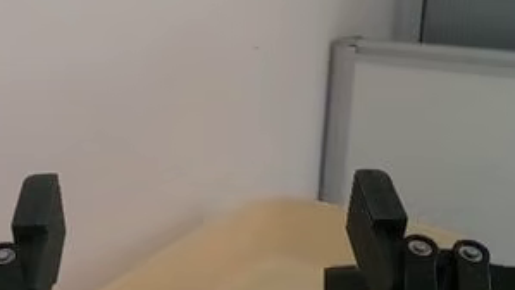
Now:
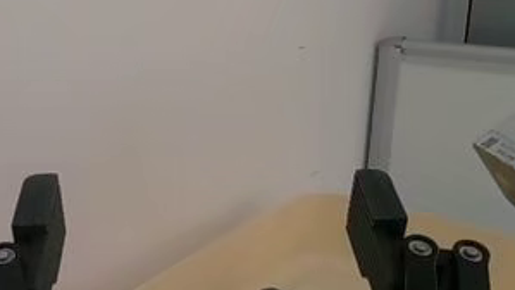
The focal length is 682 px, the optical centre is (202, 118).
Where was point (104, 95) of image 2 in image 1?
[46, 100]
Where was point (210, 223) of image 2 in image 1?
[163, 230]
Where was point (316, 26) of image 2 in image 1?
[269, 26]
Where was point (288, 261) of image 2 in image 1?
[244, 266]
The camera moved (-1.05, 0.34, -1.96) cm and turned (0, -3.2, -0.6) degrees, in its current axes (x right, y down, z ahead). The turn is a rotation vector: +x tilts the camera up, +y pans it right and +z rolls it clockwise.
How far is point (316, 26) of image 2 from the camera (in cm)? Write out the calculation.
Same point in image 1: (269, 26)
Lens distortion: small
Without the rotation = (269, 26) rotated by (0, 3.2, 0.6) degrees = (309, 26)
Shift in x = 309 − 316 = -7 px, too small to triangulate
Depth ≈ 77.3 cm
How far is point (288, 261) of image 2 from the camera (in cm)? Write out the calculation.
Same point in image 1: (244, 266)
Lens distortion: small
Without the rotation = (244, 266) rotated by (0, 3.2, 0.6) degrees = (281, 267)
Shift in x = 281 − 288 = -7 px, too small to triangulate
Depth ≈ 76.0 cm
